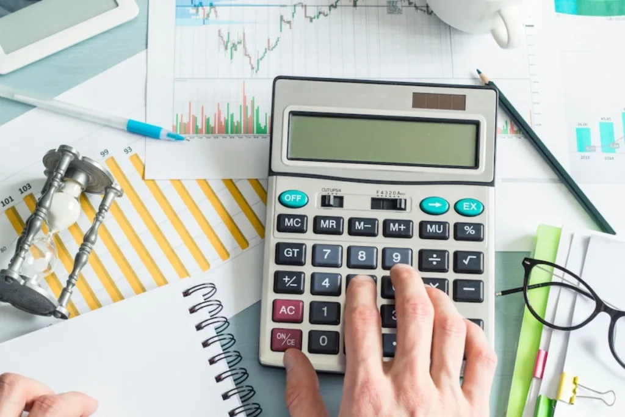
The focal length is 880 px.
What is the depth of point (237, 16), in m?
0.670
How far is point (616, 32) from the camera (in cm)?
67.0
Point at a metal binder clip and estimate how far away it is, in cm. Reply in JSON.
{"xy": [574, 387], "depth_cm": 57.2}
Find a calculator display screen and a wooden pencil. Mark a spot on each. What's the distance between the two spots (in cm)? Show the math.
Calculator display screen: at (383, 140), depth ~ 59.8 cm
Wooden pencil: at (550, 158), depth ~ 63.1 cm
Difference in the image plane ~ 12.3 cm
Depth difference = 63.1 - 59.8 = 3.3 cm
Total distance = sqrt(difference in the image plane**2 + depth difference**2) = sqrt(12.3**2 + 3.3**2) = 12.7 cm
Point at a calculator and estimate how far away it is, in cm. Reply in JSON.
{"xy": [373, 206], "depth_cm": 58.9}
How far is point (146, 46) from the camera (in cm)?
65.7
